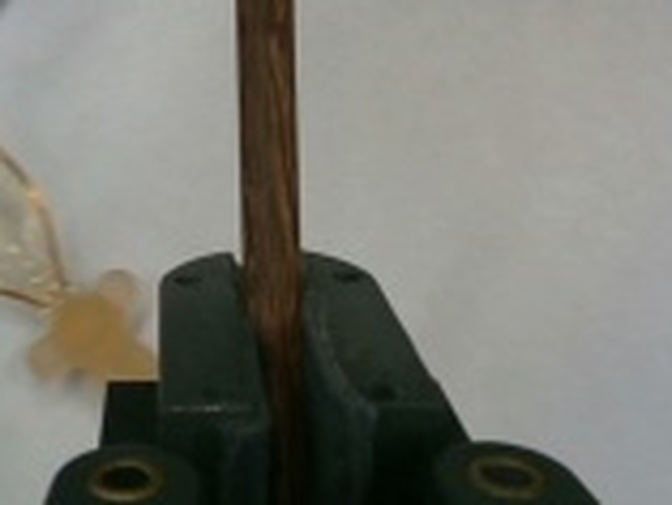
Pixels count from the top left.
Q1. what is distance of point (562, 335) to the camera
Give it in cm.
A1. 20.2 centimetres

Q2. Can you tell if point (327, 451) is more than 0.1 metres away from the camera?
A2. no

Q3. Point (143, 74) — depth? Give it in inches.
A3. 8.2 inches

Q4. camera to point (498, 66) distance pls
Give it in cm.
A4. 22.1 centimetres

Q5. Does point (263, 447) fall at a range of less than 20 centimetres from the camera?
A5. yes

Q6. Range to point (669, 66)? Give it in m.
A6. 0.227 metres

